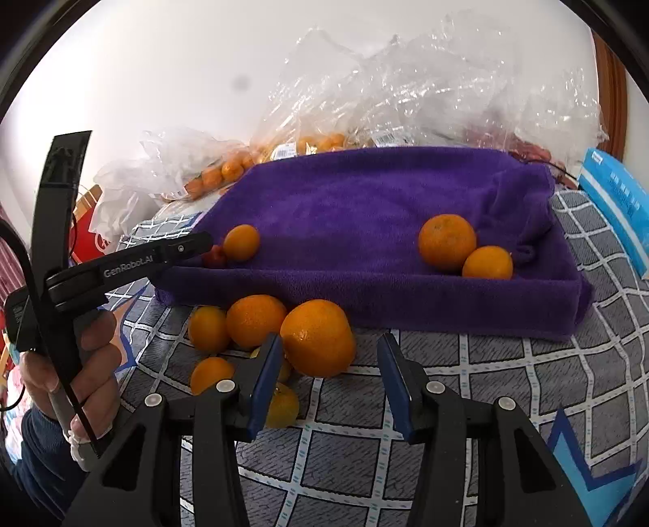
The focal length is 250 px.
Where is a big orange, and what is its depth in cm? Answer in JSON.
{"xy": [319, 337], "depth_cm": 11.1}
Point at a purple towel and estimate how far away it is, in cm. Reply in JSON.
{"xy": [365, 211], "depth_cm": 23.5}
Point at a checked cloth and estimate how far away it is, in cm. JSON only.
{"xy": [507, 377], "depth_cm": 10.6}
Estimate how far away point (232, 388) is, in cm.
7.4
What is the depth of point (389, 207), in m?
0.23
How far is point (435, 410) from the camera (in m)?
0.07
